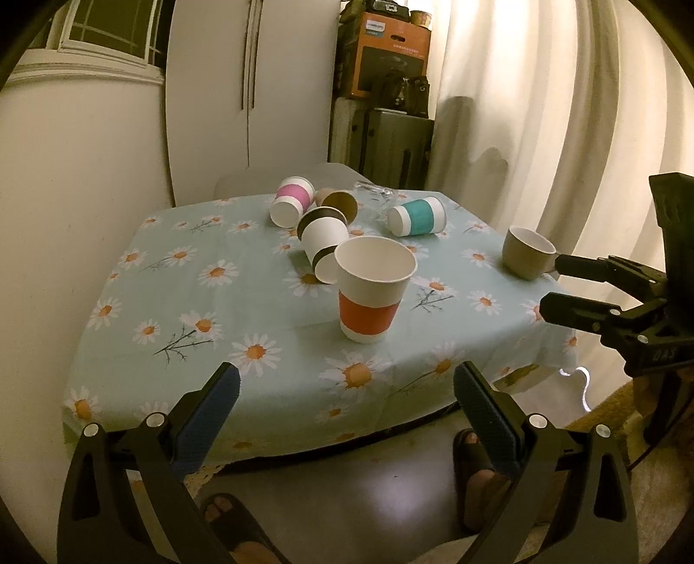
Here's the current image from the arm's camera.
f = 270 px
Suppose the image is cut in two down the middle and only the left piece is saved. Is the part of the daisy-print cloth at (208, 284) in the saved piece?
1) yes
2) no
1
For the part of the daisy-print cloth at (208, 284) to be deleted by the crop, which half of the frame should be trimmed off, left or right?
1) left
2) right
1
